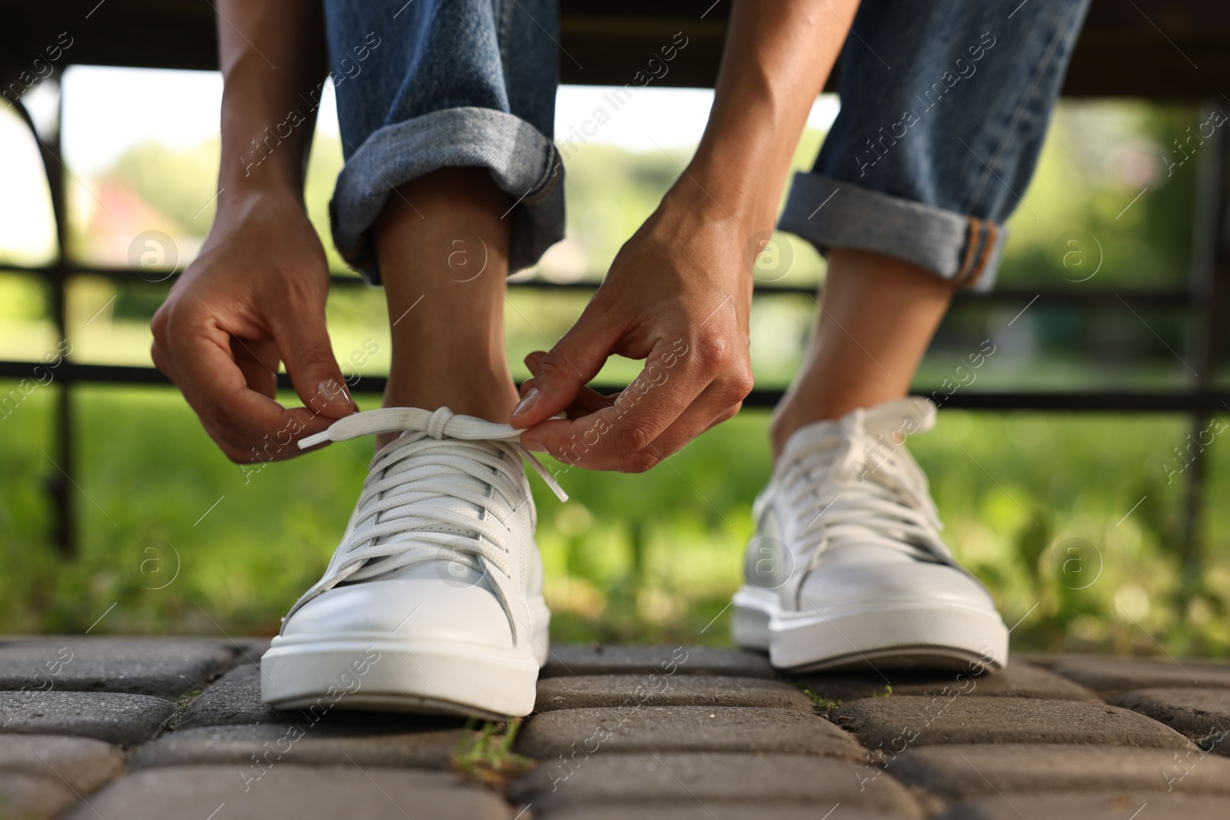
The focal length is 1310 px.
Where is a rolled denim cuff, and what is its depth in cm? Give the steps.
Location: (452, 149)
Opposite edges: (336, 188), (563, 168)
Size in the image = sqrt((563 - 336)^2 + (188 - 168)^2) = 228 px
True size ≈ 9.9 cm
Distance from the camera = focal length * true size / size in the image = 1310 * 9.9 / 228 = 56.9 cm
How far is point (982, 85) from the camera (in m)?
0.682
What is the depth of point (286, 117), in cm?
61.2
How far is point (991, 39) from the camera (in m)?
0.675
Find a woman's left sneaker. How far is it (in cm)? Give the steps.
Location: (423, 580)
Opposite edges: (374, 708), (485, 420)
Size in the image = sqrt((485 - 374)^2 + (708 - 420)^2) = 309 px
True size ≈ 12.1 cm
Distance from the camera = focal length * true size / size in the image = 1310 * 12.1 / 309 = 51.3 cm
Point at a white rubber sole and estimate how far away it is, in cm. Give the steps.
Location: (403, 672)
Opposite edges: (261, 672), (536, 672)
Size in the image = 536 - 261 = 275 px
True size ≈ 10.1 cm
Distance from the camera = focal length * true size / size in the image = 1310 * 10.1 / 275 = 48.1 cm
